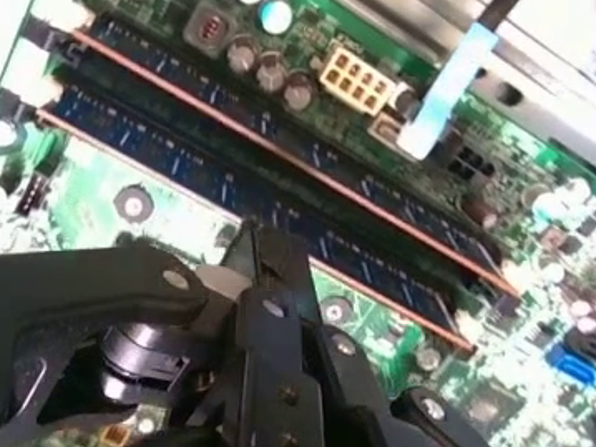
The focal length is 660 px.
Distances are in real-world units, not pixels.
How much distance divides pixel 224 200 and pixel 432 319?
0.229ft

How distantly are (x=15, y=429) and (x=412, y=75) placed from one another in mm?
147

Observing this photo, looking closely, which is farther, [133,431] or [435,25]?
[133,431]

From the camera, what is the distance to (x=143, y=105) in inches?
7.24

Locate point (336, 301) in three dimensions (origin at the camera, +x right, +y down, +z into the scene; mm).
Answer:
(13, 26, 220)

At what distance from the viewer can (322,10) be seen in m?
0.183

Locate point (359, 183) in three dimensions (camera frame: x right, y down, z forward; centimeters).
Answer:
(1.6, -1.0, 18.1)

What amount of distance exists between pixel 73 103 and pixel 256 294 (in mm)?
83

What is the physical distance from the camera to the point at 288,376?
9.5 cm

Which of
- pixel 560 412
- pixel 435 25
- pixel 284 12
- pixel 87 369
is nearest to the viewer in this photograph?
pixel 87 369

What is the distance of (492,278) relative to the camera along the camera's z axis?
0.183 metres

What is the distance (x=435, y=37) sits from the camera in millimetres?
199

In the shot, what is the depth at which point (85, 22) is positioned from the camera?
160 millimetres

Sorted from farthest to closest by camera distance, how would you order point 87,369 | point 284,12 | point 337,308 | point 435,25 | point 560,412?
1. point 560,412
2. point 337,308
3. point 435,25
4. point 284,12
5. point 87,369

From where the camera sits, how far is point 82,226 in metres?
0.204

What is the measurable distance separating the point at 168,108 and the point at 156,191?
2.9cm

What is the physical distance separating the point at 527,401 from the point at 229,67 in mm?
161

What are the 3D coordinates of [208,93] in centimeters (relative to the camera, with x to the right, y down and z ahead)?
(-2.3, -3.3, 17.0)

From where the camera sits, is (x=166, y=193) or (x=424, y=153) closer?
(x=424, y=153)

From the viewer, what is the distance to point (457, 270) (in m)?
0.210

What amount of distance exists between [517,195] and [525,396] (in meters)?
0.080

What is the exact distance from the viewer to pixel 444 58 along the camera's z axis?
199 millimetres
